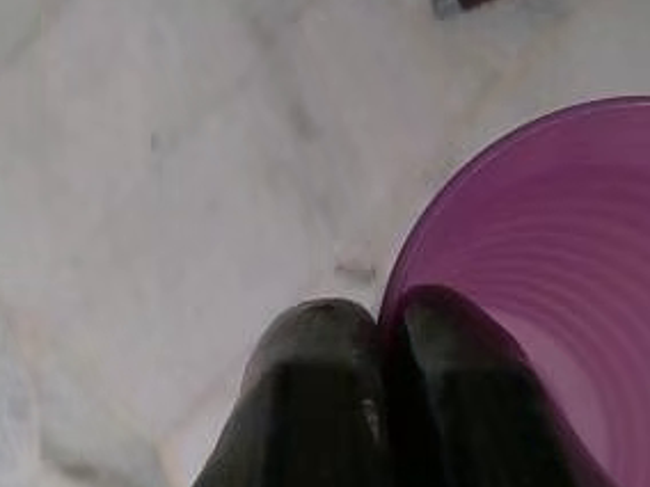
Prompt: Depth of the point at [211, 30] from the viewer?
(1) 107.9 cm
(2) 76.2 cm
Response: (2)

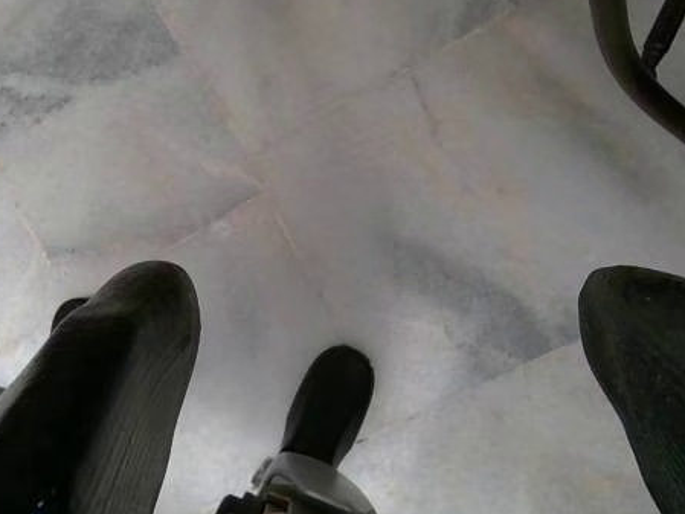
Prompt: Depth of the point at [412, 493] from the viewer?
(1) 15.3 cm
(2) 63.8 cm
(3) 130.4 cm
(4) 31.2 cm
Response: (2)

